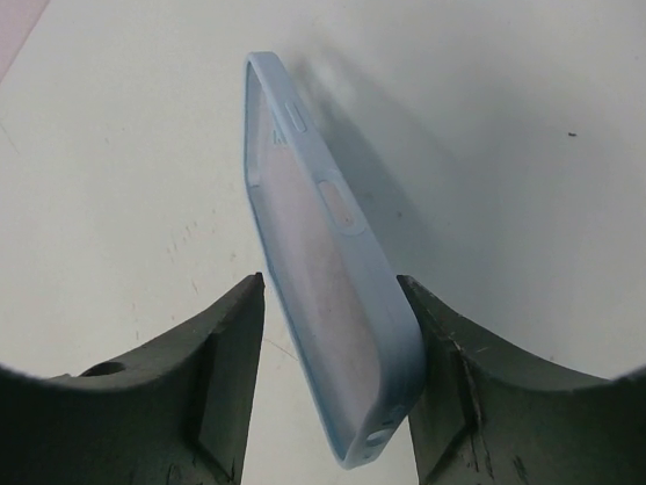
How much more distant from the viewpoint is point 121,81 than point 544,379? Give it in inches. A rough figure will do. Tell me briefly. The depth of point 121,81 exceeds that of point 544,379 by 9 in.
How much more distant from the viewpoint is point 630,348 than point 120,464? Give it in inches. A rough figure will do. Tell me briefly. The depth of point 630,348 exceeds that of point 120,464 by 4 in.
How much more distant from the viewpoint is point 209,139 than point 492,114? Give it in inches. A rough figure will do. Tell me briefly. The depth of point 209,139 exceeds that of point 492,114 by 3 in.
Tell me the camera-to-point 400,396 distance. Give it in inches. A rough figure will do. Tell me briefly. Along the camera's viewing axis, point 400,396 is 4 in out.
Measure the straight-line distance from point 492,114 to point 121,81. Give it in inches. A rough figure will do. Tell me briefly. Taking depth into account, point 492,114 and point 121,81 are 10 in apart.
